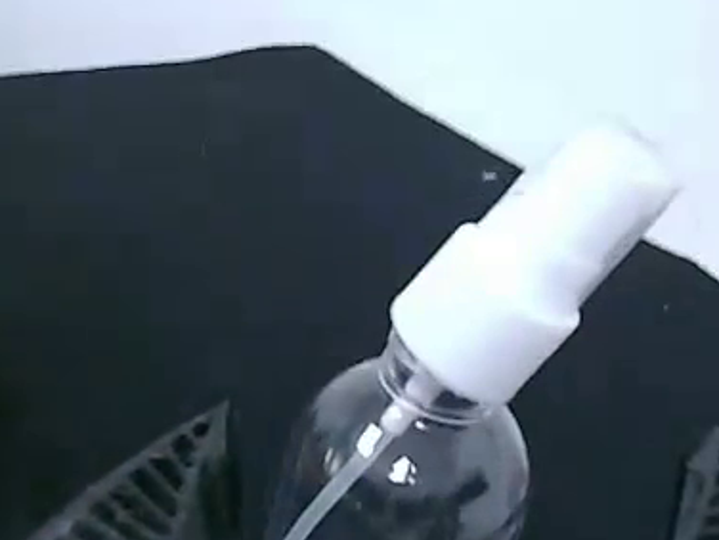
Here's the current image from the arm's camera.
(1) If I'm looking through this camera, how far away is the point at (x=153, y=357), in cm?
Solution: 26.9cm.
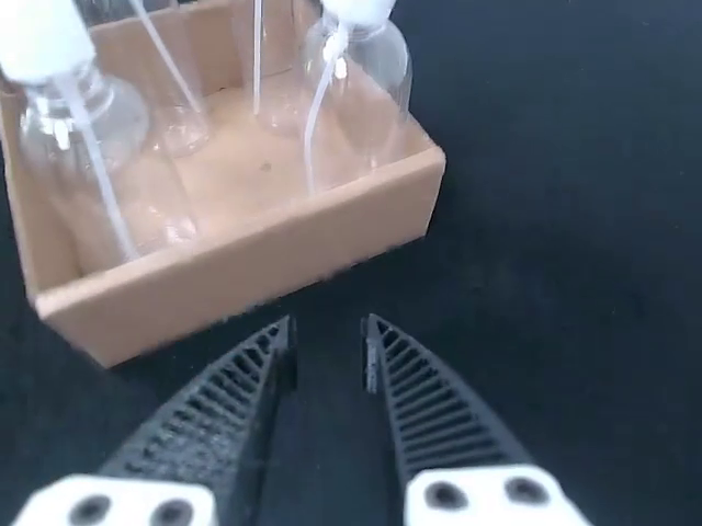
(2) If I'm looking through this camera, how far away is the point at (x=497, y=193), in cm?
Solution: 24.3cm.
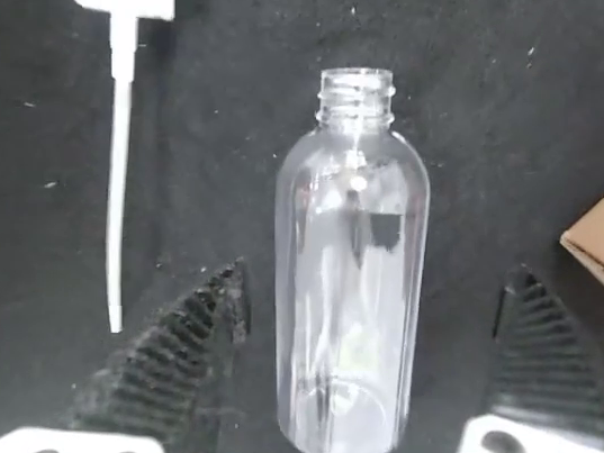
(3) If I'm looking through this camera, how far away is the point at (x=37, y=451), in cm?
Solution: 7.6cm.
